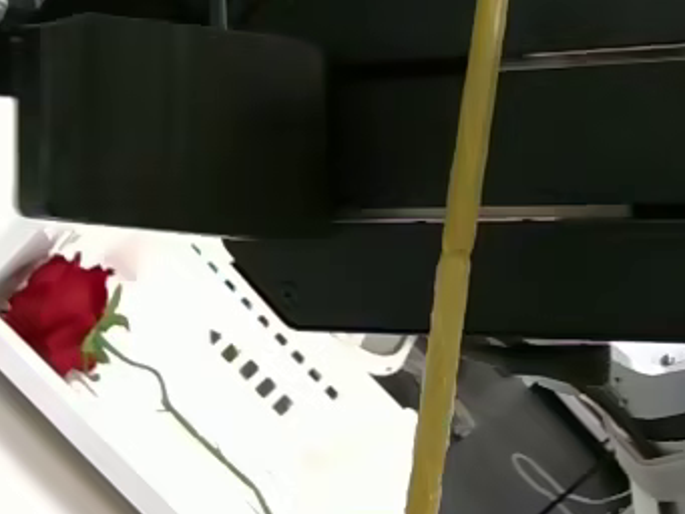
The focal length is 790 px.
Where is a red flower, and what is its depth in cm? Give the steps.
Pixel: (55, 310)
Opposite edges: (44, 361), (66, 259)
Apparent size = sqrt((66 - 44)^2 + (361 - 259)^2) = 104 px
True size: about 7.7 cm
Distance from the camera = focal length * true size / apparent size = 790 * 7.7 / 104 = 58.5 cm
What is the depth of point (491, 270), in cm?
12.9
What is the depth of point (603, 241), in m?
0.124
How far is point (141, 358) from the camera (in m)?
0.723
